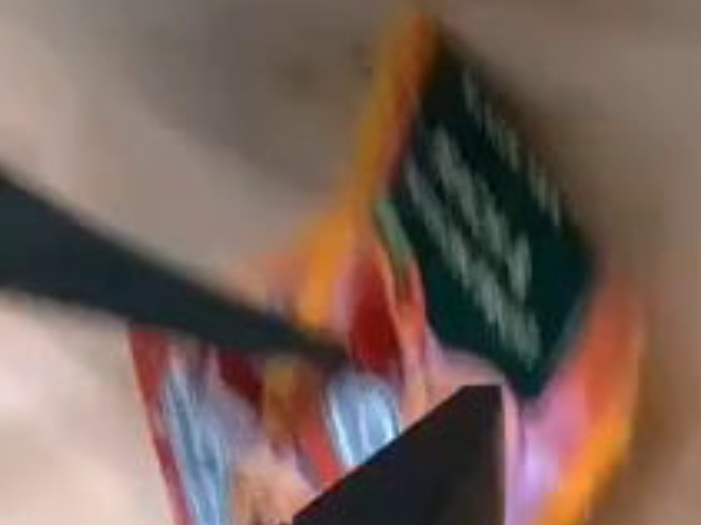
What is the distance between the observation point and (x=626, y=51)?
146 mm

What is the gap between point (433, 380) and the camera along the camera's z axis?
156 mm

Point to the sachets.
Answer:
(426,307)

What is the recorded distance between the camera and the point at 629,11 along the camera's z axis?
14.4cm

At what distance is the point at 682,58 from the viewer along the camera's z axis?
0.14m

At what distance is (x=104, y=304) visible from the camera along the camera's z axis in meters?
0.18
